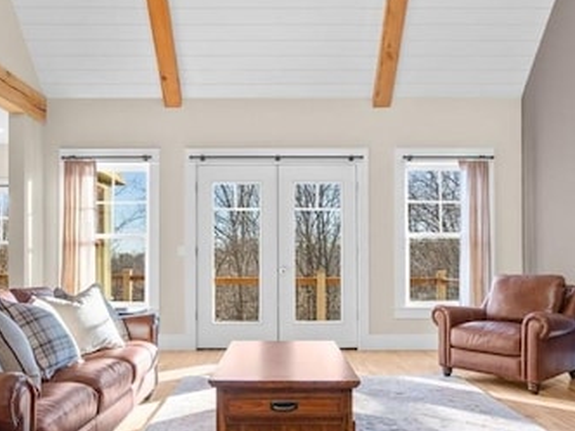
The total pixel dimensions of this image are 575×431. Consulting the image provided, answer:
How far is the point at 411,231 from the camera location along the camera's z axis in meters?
6.82

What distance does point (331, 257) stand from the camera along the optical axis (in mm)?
6703

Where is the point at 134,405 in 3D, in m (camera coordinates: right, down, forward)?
(-0.98, 1.22, 3.79)

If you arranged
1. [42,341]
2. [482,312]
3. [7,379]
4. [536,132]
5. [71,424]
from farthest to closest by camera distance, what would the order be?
[536,132] → [482,312] → [42,341] → [71,424] → [7,379]

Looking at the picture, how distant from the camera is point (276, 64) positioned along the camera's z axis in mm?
6415

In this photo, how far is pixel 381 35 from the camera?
600 centimetres

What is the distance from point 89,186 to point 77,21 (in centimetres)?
169

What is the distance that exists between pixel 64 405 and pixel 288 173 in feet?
14.3

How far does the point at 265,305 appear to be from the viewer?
6.62 meters

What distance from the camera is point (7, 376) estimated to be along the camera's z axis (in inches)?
85.0

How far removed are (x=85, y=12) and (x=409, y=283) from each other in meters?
4.35

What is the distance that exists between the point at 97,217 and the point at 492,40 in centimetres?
458

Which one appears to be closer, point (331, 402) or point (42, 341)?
point (331, 402)

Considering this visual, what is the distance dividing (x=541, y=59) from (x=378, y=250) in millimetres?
2557

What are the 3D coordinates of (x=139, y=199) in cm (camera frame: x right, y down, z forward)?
(-166, -17, 673)

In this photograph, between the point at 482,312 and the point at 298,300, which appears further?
the point at 298,300

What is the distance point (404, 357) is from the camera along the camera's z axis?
616cm

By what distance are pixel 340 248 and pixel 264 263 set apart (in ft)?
2.83

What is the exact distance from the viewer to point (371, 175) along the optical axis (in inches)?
264

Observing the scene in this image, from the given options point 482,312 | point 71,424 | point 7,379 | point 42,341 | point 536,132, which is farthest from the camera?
point 536,132

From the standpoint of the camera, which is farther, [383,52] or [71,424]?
[383,52]

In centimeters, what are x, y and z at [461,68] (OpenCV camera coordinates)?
(183, -154, 650)

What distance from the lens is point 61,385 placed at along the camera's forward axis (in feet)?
9.52
